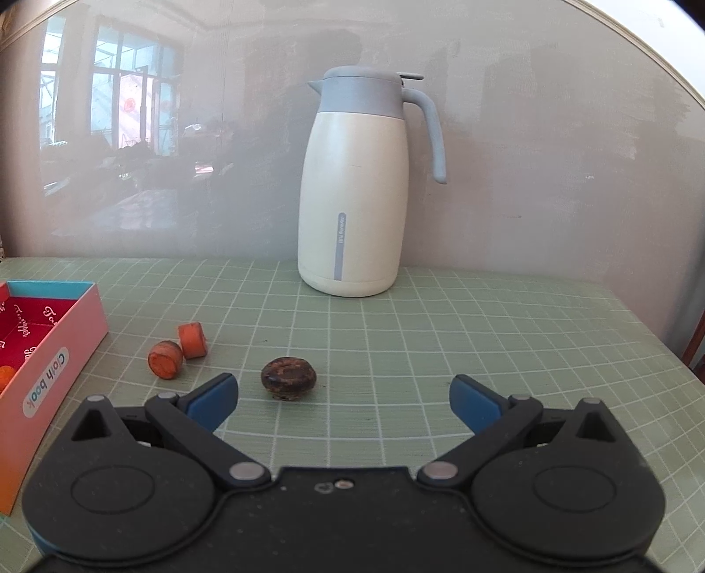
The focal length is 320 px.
Input: Which is nearer to us in this shot, the jug located at (353,198) or the dark round fruit located at (289,379)?
1: the jug 2: the dark round fruit
Output: 2
Input: Find the depth of pixel (243,77).
1: 0.69 m 2: 0.37 m 3: 0.20 m 4: 1.27 m
Output: 2
Input: How far is the dark round fruit located at (289,379) to the jug located at (353,198)?
1: 0.11 m 2: 0.06 m 3: 0.20 m 4: 0.37 m
Output: 3
Input: Of the two, pixel (446,62) and pixel (131,265), which one is farther back?
1: pixel (131,265) 2: pixel (446,62)
Output: 1
Input: Find the depth of pixel (154,169).
1: 0.20 m 2: 0.29 m 3: 0.14 m 4: 0.43 m
Output: 4
Input: How far away from the viewer does pixel (264,103) sit?
1: 0.39 m 2: 0.82 m
Output: 1
